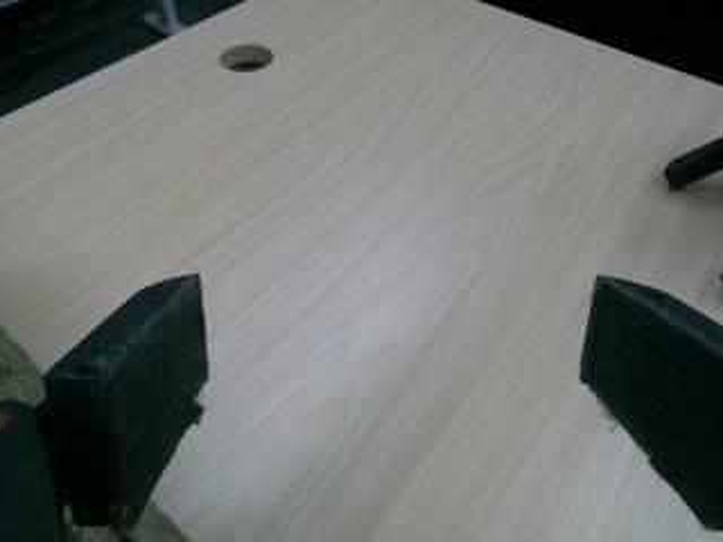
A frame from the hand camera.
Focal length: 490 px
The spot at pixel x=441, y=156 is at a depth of 0.38m.
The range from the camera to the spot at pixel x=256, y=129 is 0.39m.
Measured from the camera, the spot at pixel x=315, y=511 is 0.22m away.
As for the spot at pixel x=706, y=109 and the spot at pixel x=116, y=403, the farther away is the spot at pixel x=706, y=109.
